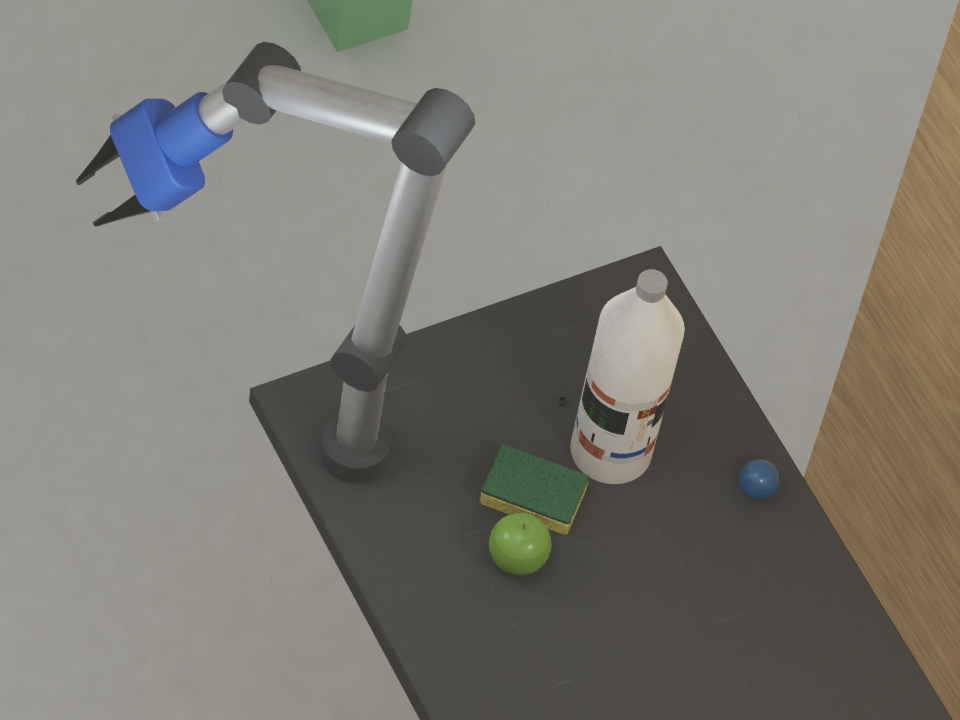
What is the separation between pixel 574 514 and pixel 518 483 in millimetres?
67

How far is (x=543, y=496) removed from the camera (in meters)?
4.09

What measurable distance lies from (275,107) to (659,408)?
0.53m

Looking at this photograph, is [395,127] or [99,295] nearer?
[395,127]

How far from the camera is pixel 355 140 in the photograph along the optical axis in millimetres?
5384

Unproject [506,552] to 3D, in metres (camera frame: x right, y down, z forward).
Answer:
(0.027, 0.199, 4.020)

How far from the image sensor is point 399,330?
3.96 meters

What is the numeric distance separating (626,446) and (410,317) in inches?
46.60

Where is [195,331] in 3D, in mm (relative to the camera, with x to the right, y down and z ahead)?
(-378, -38, 5176)

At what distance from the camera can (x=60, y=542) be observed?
4.97 metres

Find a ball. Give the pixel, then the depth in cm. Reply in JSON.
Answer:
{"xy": [759, 479], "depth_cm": 411.4}

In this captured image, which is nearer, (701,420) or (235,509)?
(701,420)

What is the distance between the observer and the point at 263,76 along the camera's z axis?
3.85 m

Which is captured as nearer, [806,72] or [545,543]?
[545,543]

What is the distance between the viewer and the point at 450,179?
17.598 ft

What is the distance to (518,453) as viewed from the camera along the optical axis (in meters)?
4.11

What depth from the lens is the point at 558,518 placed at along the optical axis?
4.07 m

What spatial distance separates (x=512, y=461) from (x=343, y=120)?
0.53 meters
